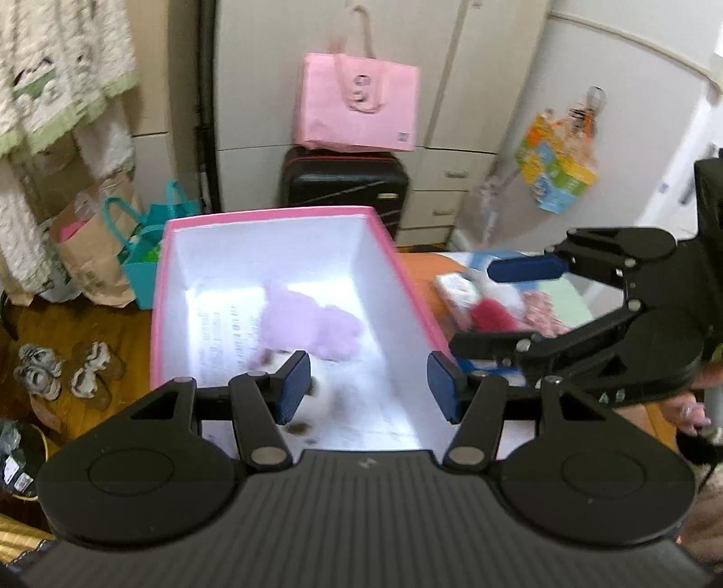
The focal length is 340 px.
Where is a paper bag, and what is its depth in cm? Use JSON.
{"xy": [89, 253], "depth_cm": 69.5}
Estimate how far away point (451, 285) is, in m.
0.419
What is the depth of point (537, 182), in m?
0.921
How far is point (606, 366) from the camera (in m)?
0.109
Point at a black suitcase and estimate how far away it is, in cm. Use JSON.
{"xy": [320, 176], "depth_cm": 85.0}
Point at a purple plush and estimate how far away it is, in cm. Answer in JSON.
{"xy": [294, 323], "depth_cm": 31.7}
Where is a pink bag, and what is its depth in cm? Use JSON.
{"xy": [355, 102], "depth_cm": 81.0}
